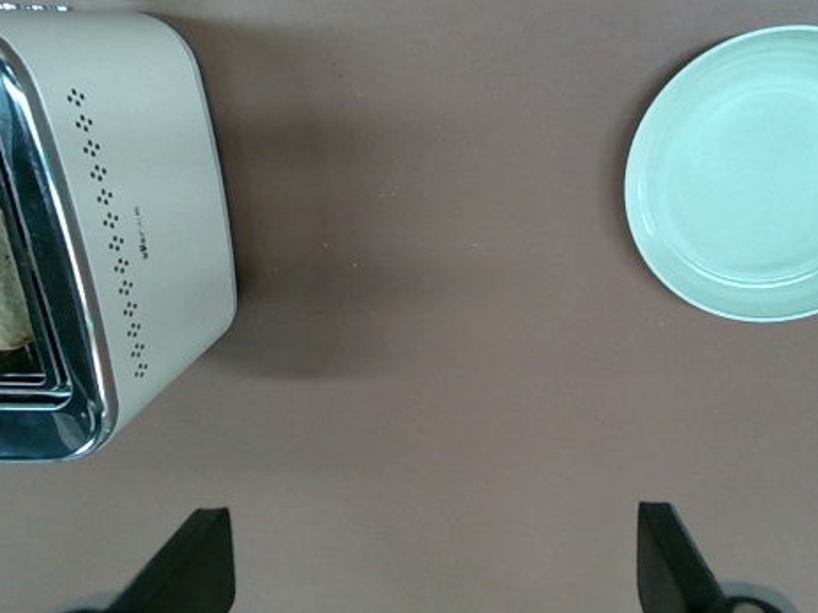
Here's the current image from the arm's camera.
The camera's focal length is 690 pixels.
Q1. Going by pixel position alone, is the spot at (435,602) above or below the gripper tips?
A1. below

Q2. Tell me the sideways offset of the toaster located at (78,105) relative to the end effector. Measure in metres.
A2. 0.199 to the left

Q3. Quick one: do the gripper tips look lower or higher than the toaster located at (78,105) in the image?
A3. lower

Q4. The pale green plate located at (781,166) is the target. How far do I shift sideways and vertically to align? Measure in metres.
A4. 0.212 to the right and 0.100 up

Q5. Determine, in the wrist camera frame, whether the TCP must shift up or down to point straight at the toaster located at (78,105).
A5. up

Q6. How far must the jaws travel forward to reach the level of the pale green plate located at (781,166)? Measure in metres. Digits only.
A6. 0.307

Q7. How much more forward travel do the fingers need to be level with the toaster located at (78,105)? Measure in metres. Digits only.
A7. 0.198

